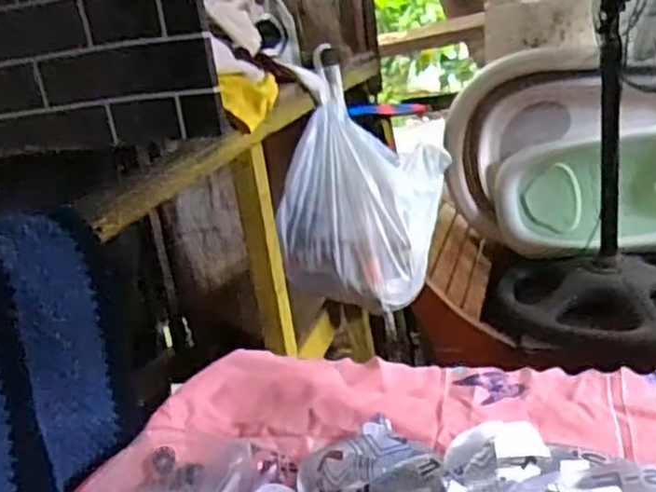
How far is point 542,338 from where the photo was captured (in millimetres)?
1445

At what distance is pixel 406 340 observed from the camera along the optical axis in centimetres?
205.4

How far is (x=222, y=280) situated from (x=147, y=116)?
1274 mm

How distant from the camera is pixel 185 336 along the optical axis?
2271 mm

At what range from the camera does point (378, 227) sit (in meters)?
1.319

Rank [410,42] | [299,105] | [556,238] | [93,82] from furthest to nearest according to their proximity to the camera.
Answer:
[410,42] > [556,238] > [299,105] > [93,82]

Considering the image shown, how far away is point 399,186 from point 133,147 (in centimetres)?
53.0

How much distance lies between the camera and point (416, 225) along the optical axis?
4.380ft

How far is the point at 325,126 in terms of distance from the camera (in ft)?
4.388

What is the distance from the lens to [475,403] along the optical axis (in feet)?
2.301

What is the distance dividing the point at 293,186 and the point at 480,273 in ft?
1.824

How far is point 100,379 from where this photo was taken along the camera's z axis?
601mm

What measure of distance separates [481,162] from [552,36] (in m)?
0.337

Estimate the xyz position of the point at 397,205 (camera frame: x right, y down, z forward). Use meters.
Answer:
(0.129, -0.076, 1.314)

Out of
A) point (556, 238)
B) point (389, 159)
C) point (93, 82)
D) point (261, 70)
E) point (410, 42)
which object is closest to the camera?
point (93, 82)

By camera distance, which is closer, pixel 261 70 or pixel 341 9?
pixel 261 70

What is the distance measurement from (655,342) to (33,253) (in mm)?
1183

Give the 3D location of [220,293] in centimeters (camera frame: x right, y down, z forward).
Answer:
(-33.2, 14.8, 219.1)

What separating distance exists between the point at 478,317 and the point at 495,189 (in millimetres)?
428

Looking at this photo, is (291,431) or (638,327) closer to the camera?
(291,431)

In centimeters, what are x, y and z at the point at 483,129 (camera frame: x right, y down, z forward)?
(38.3, -28.7, 173.7)

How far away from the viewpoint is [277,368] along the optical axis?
0.767 m

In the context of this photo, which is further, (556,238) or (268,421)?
(556,238)
